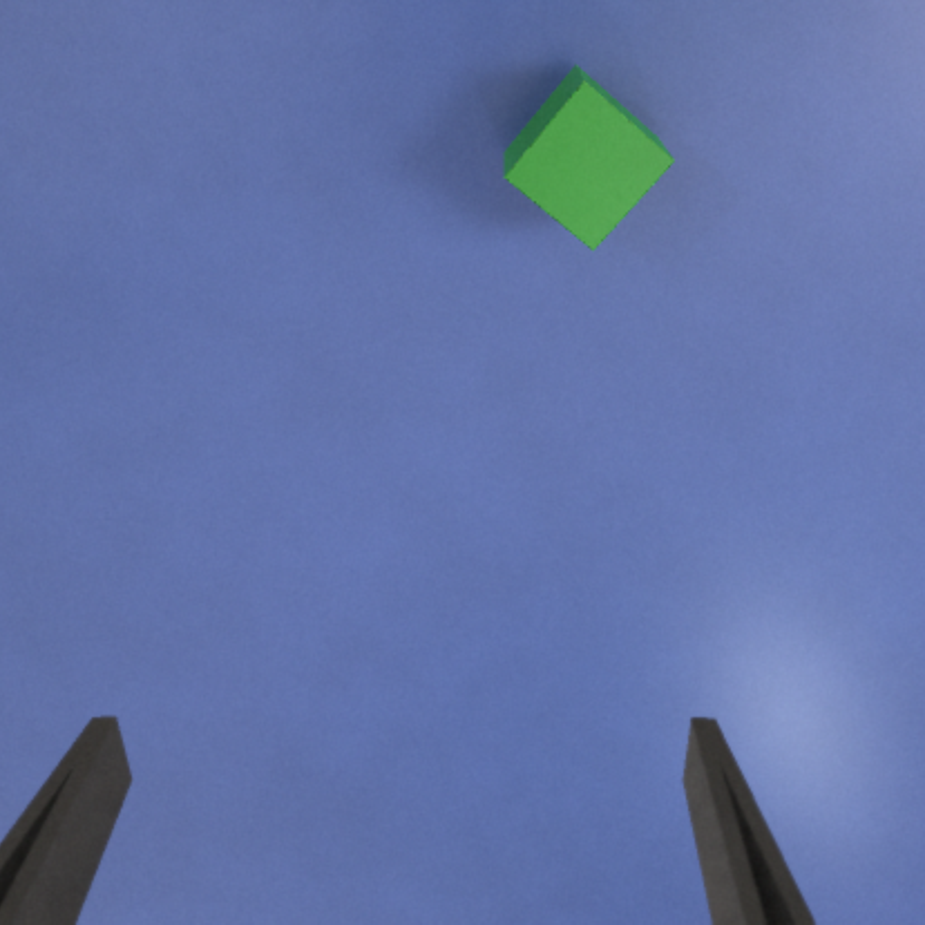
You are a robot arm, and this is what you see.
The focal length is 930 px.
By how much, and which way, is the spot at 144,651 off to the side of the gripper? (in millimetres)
Best guess: 102 mm left.
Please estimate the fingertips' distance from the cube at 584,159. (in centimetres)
Around 13.3 cm to the cube at 584,159.
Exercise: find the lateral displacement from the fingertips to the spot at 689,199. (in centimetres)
5.8 cm right or so.
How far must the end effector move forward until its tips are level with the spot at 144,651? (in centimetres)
About 15.0 cm.
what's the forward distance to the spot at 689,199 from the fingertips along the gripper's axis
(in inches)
Estimated 5.9 in.
